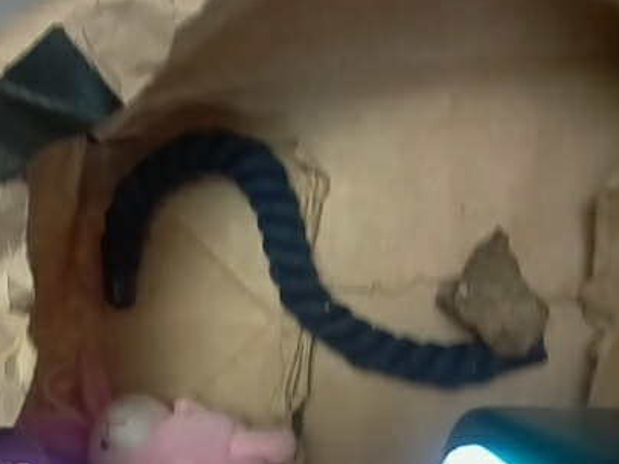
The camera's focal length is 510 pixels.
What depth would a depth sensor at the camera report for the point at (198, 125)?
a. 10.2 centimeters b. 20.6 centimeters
b.
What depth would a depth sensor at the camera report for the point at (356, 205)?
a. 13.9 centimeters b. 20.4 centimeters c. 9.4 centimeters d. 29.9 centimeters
b.
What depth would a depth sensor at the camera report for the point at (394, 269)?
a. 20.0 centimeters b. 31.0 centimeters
a.
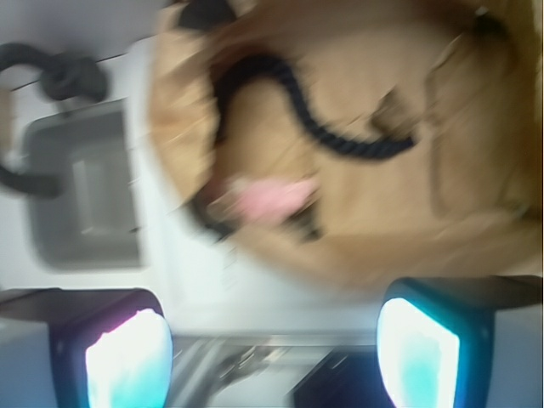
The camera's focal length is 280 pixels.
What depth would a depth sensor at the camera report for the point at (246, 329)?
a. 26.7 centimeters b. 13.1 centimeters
a.
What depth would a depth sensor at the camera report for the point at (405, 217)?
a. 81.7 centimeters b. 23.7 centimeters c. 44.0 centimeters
b.
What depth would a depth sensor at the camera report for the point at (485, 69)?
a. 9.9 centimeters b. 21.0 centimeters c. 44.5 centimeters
b.
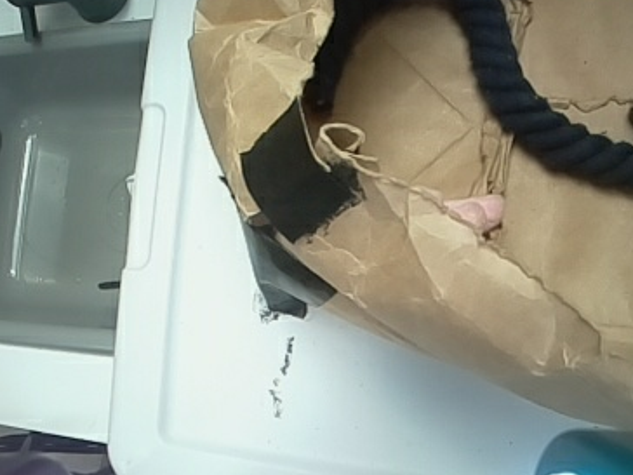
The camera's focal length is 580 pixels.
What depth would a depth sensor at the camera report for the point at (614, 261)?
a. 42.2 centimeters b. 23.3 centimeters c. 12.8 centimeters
b.
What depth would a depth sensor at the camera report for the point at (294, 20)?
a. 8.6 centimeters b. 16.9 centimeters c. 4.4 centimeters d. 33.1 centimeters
b.
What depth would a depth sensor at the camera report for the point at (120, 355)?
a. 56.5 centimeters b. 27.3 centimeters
b.
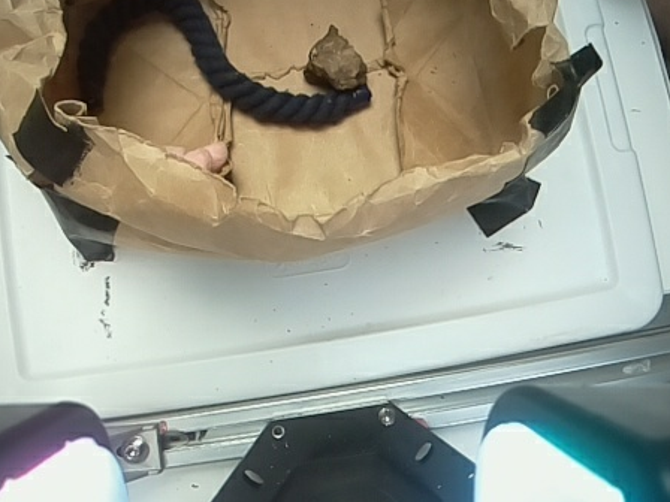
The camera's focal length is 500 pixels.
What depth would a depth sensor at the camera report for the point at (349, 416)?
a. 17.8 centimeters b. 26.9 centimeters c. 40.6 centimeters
b.
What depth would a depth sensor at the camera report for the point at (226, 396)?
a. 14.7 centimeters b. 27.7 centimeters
b.
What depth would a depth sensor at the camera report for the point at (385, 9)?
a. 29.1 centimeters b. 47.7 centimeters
a.
